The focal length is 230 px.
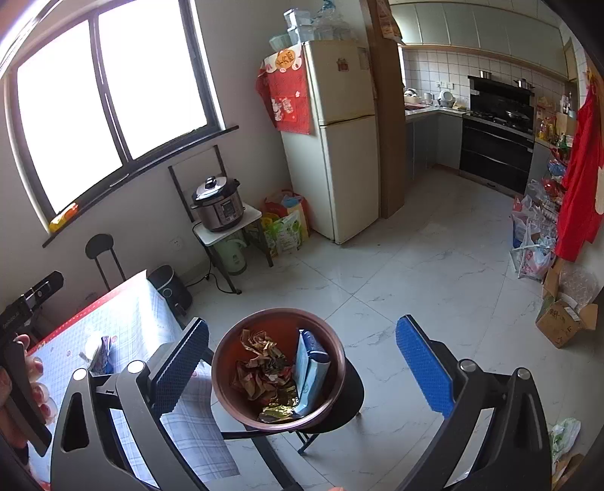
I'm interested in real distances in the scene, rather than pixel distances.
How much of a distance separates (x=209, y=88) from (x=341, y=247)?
4.935ft

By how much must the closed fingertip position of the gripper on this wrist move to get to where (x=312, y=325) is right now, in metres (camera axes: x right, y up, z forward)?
(0.023, -0.116, 0.331)

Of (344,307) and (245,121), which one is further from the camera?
(245,121)

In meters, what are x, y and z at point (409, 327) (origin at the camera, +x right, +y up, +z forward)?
(0.051, -0.035, 0.096)

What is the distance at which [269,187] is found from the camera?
1.796 m

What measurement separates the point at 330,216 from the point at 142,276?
1.219 metres

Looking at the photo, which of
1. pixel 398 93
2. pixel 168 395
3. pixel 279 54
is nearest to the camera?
pixel 168 395

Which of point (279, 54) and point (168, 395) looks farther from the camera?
point (279, 54)

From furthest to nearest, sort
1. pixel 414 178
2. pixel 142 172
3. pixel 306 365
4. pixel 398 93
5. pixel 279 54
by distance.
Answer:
pixel 414 178 → pixel 398 93 → pixel 142 172 → pixel 279 54 → pixel 306 365

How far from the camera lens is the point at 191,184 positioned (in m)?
1.393

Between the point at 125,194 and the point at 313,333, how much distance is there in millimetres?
1391

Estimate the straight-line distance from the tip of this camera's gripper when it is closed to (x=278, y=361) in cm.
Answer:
38.1

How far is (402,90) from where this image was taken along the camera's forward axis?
4.263 feet

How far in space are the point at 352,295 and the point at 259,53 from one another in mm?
1783

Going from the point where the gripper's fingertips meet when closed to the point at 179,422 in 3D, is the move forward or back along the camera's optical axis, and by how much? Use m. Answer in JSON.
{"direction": "forward", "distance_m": 0.134}

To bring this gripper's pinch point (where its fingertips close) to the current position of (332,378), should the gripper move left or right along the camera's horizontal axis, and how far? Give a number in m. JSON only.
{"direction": "right", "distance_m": 0.057}

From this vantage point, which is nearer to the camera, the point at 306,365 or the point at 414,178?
the point at 306,365

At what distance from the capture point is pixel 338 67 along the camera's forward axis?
3.196 feet

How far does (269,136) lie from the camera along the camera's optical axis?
1585 mm

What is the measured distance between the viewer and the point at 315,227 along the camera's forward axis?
1804 millimetres

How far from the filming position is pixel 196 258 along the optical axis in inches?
65.10

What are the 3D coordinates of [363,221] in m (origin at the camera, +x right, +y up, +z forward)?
(0.479, 0.224, 1.716)

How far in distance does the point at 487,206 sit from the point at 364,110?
5.335 ft

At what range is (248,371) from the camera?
44.4 cm

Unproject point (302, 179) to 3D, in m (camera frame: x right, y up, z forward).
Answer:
(0.014, 0.505, 1.596)

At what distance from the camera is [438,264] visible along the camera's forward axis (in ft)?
4.496

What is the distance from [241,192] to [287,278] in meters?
0.732
